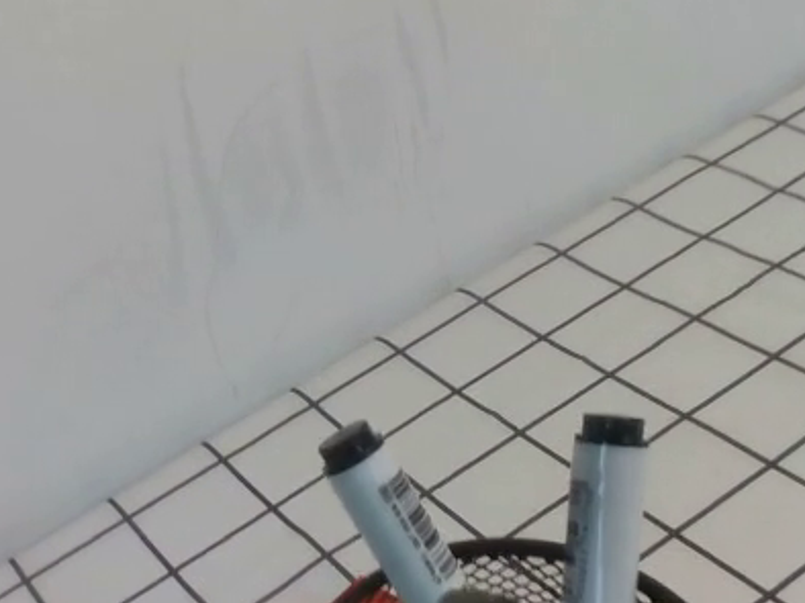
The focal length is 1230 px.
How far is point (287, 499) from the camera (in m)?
0.491
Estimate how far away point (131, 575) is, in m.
0.470
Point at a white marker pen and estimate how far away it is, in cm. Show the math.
Pixel: (381, 499)
Edges: (369, 545), (425, 511)
Size in pixels = √((425 − 369)² + (545 − 511)²) = 66 px
Physical size ≈ 1.3 cm
Distance from the camera = focal length × physical size ÷ size in pixels = 1230 × 1.3 ÷ 66 = 24.2 cm
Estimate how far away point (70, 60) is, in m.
0.405
